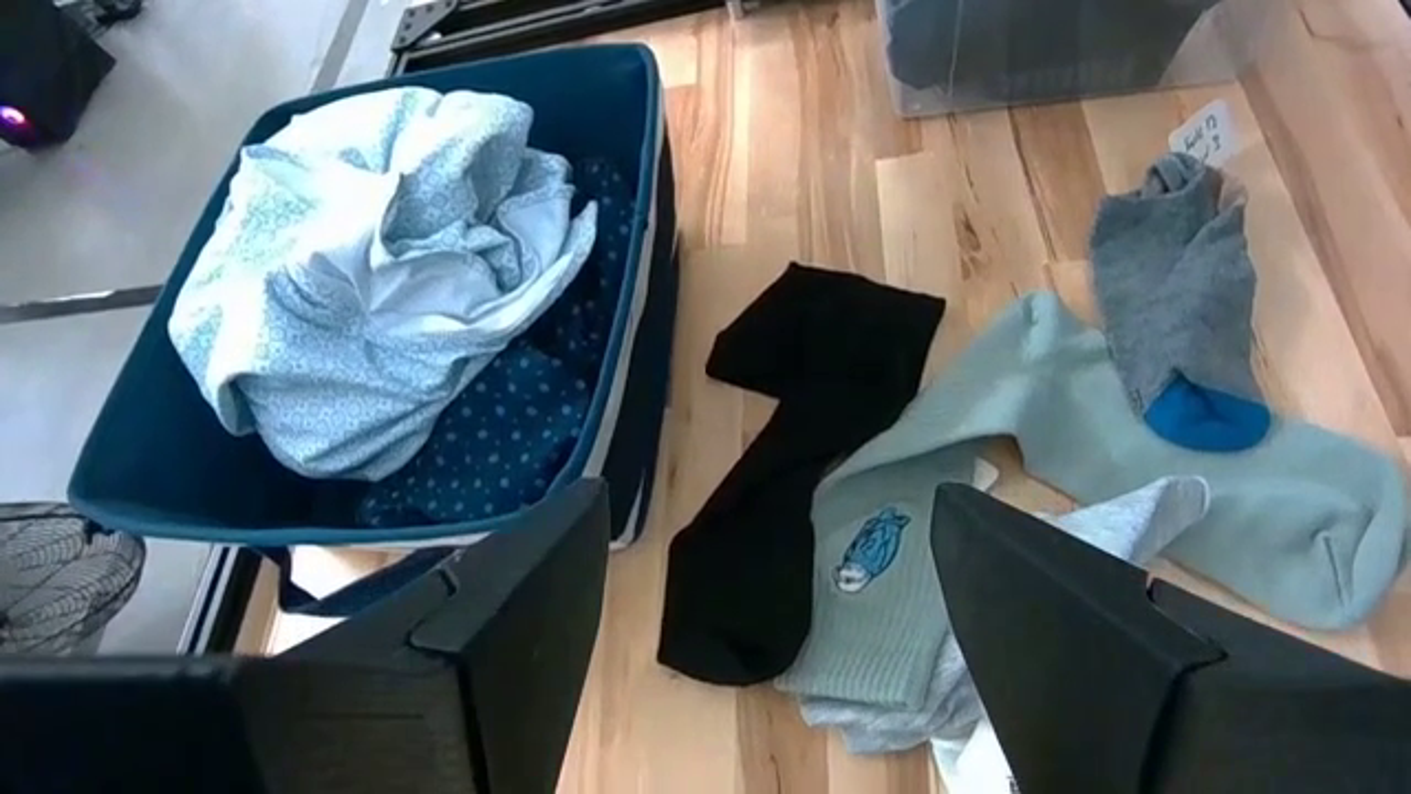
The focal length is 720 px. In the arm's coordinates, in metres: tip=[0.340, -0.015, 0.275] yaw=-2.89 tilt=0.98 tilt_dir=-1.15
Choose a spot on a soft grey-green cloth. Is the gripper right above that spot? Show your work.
Soft grey-green cloth: at (1295, 541)
Going straight down, the gripper lands at: (877, 774)
Offset right in the picture ≈ 0.194 m
Offset up in the picture ≈ 0.083 m
Picture right, in the arm's axes = (cos(yaw), sin(yaw)) = (cos(-2.89), sin(-2.89)) = (-0.969, -0.249)
Picture up, in the arm's axes = (-sin(yaw), cos(yaw)) = (0.249, -0.969)
Move = offset right · picture right + offset up · picture up = 0.194 · (-0.969, -0.249) + 0.083 · (0.249, -0.969) = (-0.167, -0.129) m
Target = tip + move = (0.340, -0.015) + (-0.167, -0.129) = (0.173, -0.144) m
Distance to move = √((-0.167)² + (-0.129)²) = 0.211 m
Lined up (within 0.02 m)? 0.211 ≥ 0.02, so no
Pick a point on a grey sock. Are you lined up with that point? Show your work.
Grey sock: at (1173, 272)
Going straight down, the gripper lands at: (877, 774)
Offset right in the picture ≈ 0.187 m
Offset up in the picture ≈ 0.225 m
Picture right, in the arm's axes = (cos(yaw), sin(yaw)) = (cos(-2.89), sin(-2.89)) = (-0.969, -0.249)
Picture up, in the arm's axes = (-sin(yaw), cos(yaw)) = (0.249, -0.969)
Move = offset right · picture right + offset up · picture up = 0.187 · (-0.969, -0.249) + 0.225 · (0.249, -0.969) = (-0.125, -0.265) m
Target = tip + move = (0.340, -0.015) + (-0.125, -0.265) = (0.215, -0.280) m
Distance to move = √((-0.125)² + (-0.265)²) = 0.293 m
Lined up (within 0.02 m)? 0.293 ≥ 0.02, so no
